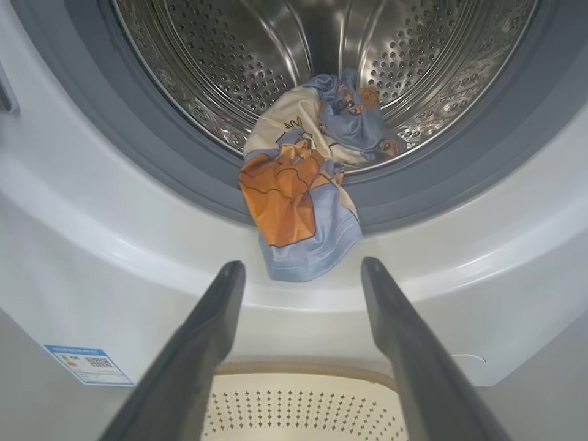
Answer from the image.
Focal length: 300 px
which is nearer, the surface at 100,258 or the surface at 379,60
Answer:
the surface at 100,258
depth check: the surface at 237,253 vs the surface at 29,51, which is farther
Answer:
the surface at 237,253
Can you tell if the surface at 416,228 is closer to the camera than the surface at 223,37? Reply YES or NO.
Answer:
YES
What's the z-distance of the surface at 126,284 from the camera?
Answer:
25.5 centimetres
